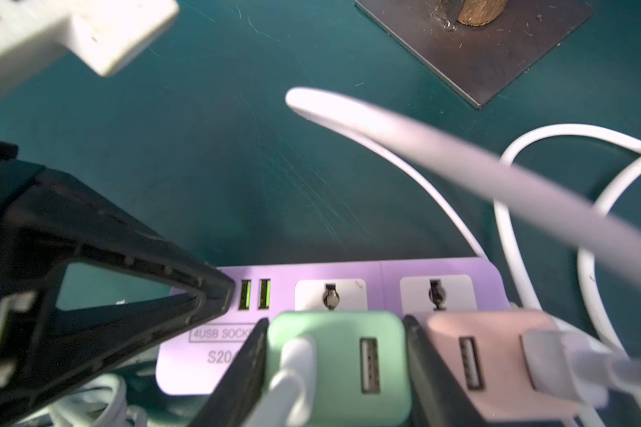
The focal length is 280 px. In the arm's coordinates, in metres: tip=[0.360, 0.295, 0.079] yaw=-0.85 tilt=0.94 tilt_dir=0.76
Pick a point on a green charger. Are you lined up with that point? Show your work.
Green charger: pixel (342, 393)
Spot straight below the gripper: (345, 340)
Error right in the picture ≈ -0.001 m
Error up in the picture ≈ -0.012 m
Picture right, in the arm's axes = (cos(yaw), sin(yaw)) = (cos(-0.85), sin(-0.85)) = (0.660, -0.751)
Picture up, in the arm's axes = (-sin(yaw), cos(yaw)) = (0.751, 0.660)
Move = error right × picture right + error up × picture up = -0.001 × (0.660, -0.751) + (-0.012) × (0.751, 0.660) = (-0.010, -0.007) m
Goal = tip + move = (0.360, 0.295) + (-0.010, -0.007) = (0.350, 0.288) m
Length of the move = √((-0.010)² + (-0.007)²) = 0.012 m
Lined up (within 0.02 m)? 0.012 < 0.02, so yes
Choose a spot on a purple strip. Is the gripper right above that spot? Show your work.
Purple strip: pixel (441, 268)
Spot straight below the gripper: (345, 340)
Error right in the picture ≈ 0.048 m
Error up in the picture ≈ 0.029 m
Picture right, in the arm's axes = (cos(yaw), sin(yaw)) = (cos(-0.85), sin(-0.85)) = (0.660, -0.751)
Picture up, in the arm's axes = (-sin(yaw), cos(yaw)) = (0.751, 0.660)
Move = error right × picture right + error up × picture up = 0.048 × (0.660, -0.751) + 0.029 × (0.751, 0.660) = (0.053, -0.017) m
Goal = tip + move = (0.360, 0.295) + (0.053, -0.017) = (0.413, 0.278) m
Length of the move = √(0.053² + (-0.017)²) = 0.056 m
Lined up (within 0.02 m)? 0.056 ≥ 0.02, so no
